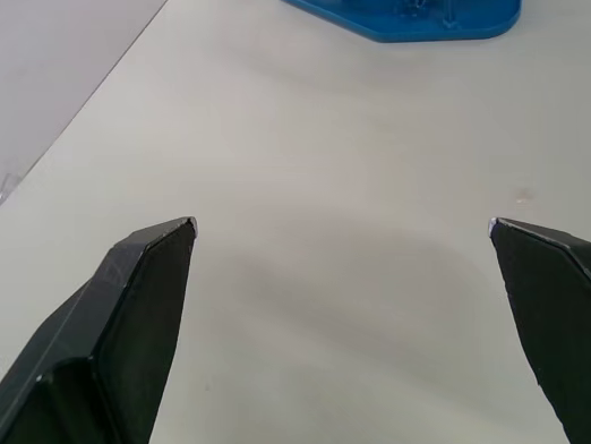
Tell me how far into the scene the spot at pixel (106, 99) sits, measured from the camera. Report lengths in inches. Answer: around 11.0 inches
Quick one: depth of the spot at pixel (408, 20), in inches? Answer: around 8.3 inches
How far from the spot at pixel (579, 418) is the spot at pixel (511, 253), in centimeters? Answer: around 3.4 centimeters
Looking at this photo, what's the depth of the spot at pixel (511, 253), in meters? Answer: around 0.094 meters
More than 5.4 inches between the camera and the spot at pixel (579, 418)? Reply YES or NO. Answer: NO
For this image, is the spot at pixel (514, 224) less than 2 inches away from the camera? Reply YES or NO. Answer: NO
